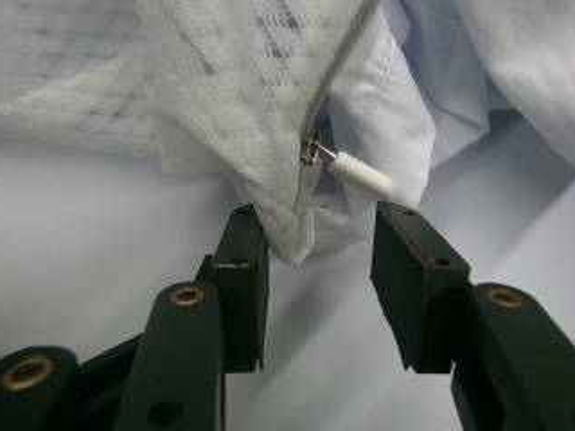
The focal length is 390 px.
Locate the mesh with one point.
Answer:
[290,223]

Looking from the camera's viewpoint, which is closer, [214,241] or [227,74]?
[227,74]

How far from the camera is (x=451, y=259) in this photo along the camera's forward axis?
6.7 centimetres

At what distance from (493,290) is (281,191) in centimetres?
4.4

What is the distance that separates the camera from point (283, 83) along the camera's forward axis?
76 mm

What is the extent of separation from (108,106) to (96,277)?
2.27 inches

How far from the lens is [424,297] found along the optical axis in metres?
0.066

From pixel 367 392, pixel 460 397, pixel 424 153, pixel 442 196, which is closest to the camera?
pixel 460 397

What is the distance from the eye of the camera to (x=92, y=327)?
125 mm

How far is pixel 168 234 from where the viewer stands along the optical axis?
136mm

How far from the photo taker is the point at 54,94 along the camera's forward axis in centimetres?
12.2

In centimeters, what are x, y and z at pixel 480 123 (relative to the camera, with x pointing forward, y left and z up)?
(14.8, -7.3, 3.5)

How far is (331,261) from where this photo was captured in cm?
13.6

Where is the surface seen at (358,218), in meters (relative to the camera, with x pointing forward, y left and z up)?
(0.100, -0.018, -0.001)

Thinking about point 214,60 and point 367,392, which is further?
point 367,392

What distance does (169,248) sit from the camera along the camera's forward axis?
13.5 centimetres

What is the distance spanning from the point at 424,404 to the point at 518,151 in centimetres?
10.4
